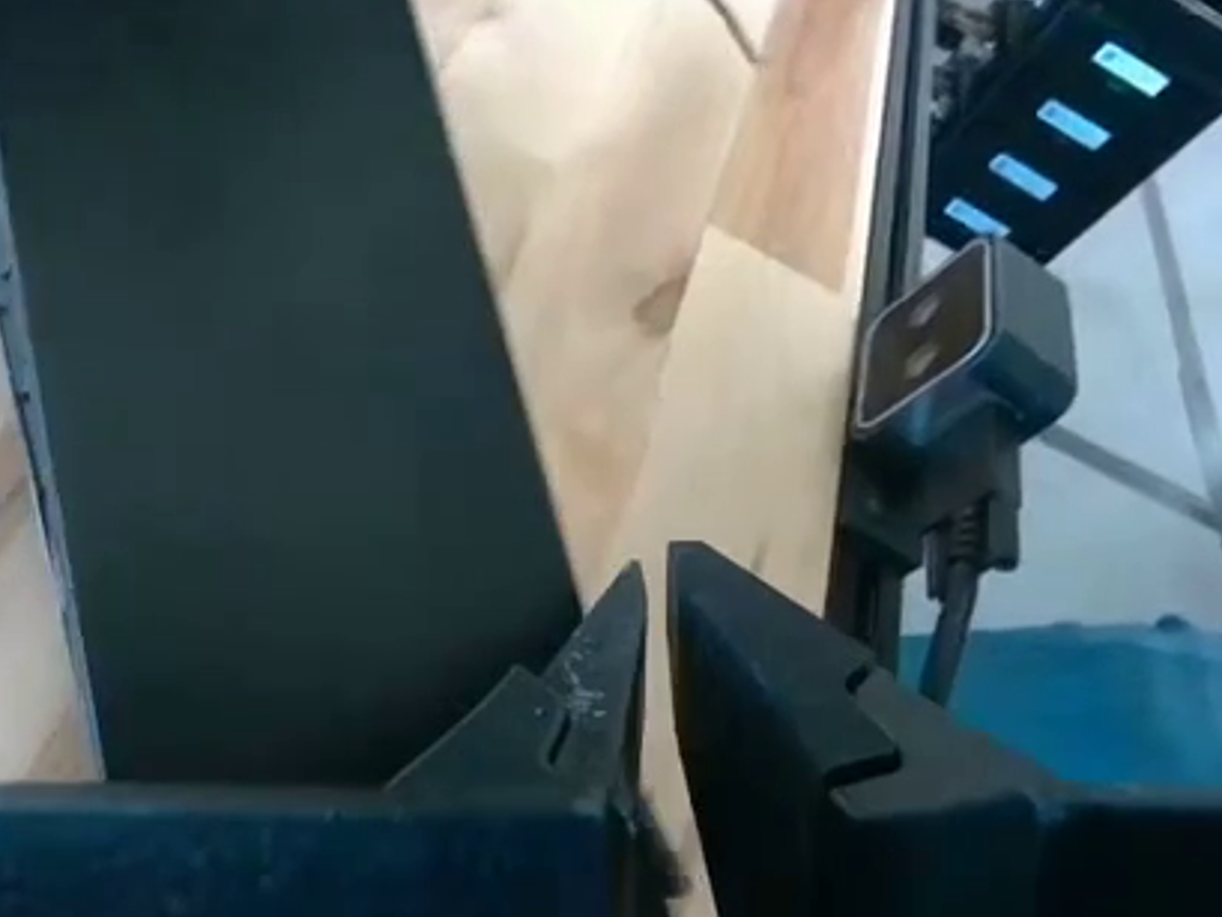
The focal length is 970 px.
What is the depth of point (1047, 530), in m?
1.656
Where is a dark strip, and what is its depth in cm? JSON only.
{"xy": [1199, 398], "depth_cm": 210.5}
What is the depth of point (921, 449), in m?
0.231
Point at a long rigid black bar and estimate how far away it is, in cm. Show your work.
Location: (297, 485)
Edges: (37, 358), (480, 260)
Apparent size = sqrt((480 - 37)^2 + (358 - 260)^2) = 454 px
Physical size: about 4.6 cm
Depth = focal length * physical size / apparent size = 970 * 4.6 / 454 = 9.8 cm
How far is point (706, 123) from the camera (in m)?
0.311
